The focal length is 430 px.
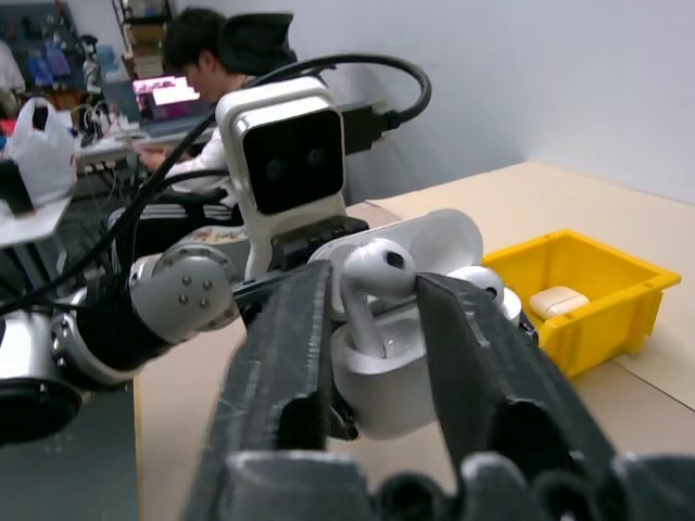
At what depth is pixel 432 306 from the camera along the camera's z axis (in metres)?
0.087

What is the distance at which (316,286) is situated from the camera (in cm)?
8.1

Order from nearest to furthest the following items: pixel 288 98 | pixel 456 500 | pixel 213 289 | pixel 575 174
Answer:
pixel 456 500
pixel 288 98
pixel 213 289
pixel 575 174

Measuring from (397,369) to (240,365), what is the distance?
53 millimetres

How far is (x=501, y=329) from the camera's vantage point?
70mm

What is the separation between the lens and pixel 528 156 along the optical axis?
34.33 inches

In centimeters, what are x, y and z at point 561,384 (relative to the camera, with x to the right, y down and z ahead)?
(3.2, 1.9, 6.2)

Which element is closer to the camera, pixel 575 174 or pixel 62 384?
pixel 62 384

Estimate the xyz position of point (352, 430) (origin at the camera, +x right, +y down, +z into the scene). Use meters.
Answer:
(0.002, 0.048, 0.119)

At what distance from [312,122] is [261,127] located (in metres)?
0.021

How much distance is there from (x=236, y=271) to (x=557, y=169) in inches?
30.05

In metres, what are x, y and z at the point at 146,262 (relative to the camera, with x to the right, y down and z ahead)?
(-0.118, 0.002, 0.254)

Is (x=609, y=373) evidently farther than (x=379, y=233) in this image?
Yes

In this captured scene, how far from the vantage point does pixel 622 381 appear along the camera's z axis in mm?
338

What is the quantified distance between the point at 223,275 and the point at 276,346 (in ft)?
0.645

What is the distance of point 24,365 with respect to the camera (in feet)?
0.819

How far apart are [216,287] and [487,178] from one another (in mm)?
671

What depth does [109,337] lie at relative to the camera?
25.9 centimetres

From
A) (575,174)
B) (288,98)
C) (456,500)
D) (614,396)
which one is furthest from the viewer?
(575,174)

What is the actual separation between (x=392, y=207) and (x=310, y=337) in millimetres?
666

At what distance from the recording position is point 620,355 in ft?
1.188

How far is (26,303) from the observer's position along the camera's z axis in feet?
0.838

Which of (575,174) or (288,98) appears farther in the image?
(575,174)
